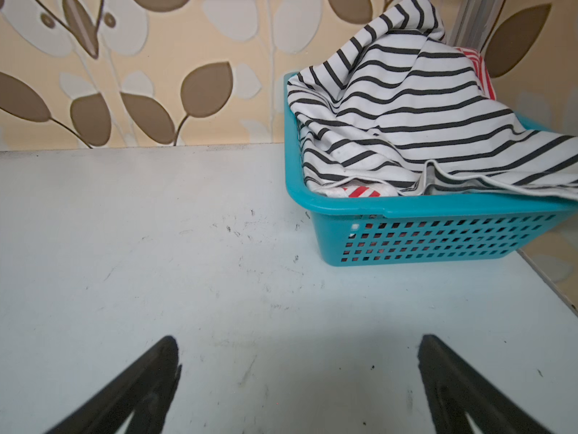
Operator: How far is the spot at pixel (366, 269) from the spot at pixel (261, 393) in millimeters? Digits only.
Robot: 139
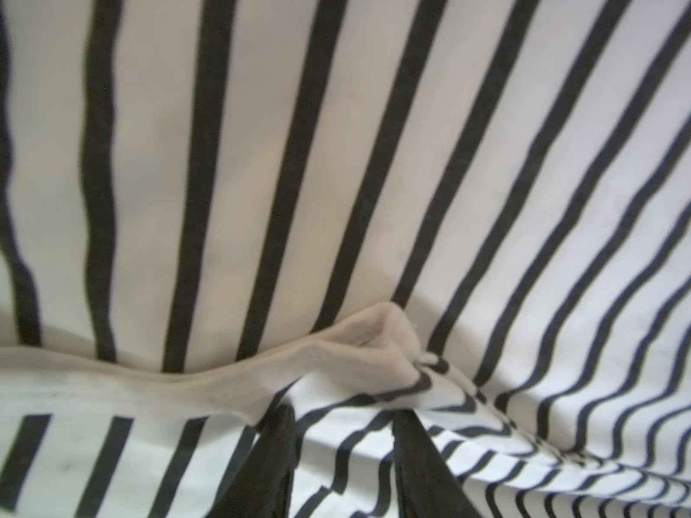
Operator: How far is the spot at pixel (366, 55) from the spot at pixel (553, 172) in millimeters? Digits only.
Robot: 57
